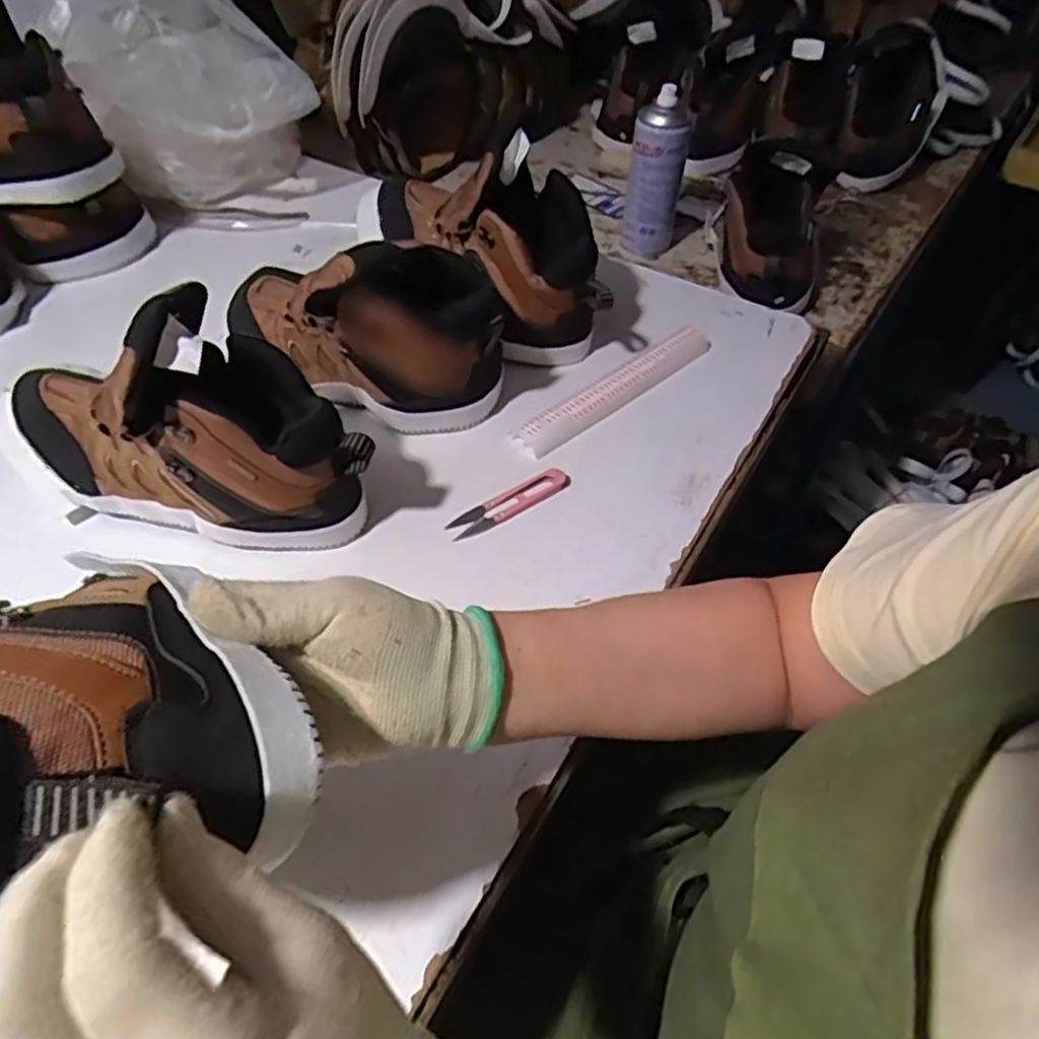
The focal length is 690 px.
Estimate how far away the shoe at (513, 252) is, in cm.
63.9
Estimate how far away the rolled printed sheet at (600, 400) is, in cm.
61.3
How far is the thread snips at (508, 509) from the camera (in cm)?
53.8
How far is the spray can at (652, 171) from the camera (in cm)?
83.4
